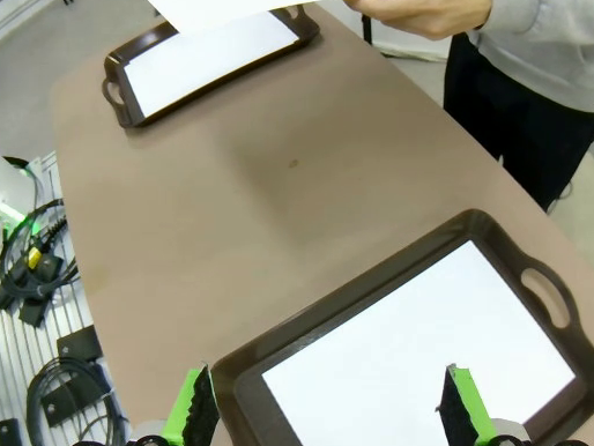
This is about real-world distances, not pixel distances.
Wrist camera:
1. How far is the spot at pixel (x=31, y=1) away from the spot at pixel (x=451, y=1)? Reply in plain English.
Around 420.7 centimetres.
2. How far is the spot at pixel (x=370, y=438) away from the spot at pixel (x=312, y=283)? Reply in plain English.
Around 19.5 centimetres.
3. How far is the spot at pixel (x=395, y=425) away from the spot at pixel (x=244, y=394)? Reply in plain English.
Around 17.2 centimetres.
